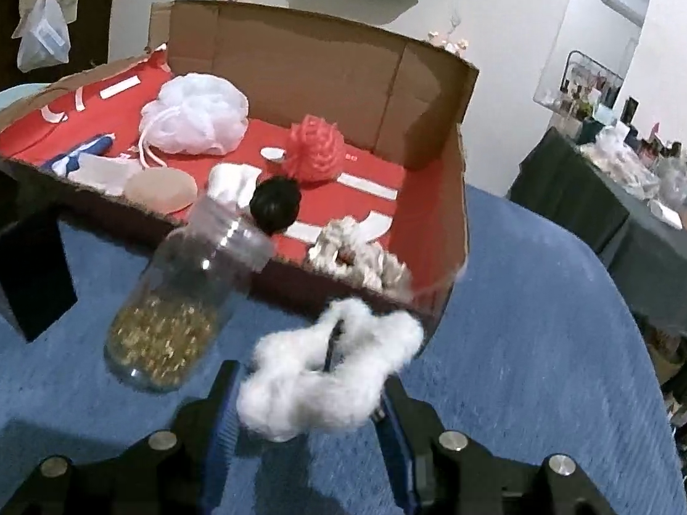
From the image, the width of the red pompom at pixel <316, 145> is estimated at 4.9 cm.
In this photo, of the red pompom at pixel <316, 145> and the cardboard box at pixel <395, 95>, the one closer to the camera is the red pompom.
